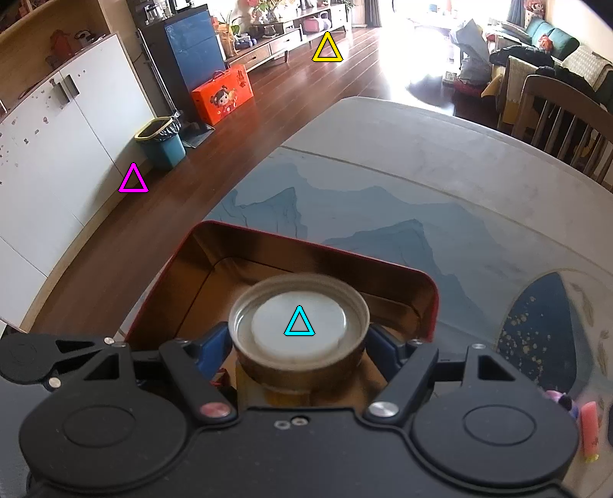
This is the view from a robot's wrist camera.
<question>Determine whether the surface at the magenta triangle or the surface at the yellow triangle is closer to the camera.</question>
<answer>Looks like the surface at the magenta triangle.</answer>
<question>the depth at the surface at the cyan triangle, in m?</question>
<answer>I'd estimate 0.13 meters.</answer>
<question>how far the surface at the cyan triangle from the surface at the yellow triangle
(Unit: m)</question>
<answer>My estimate is 3.68 meters.</answer>
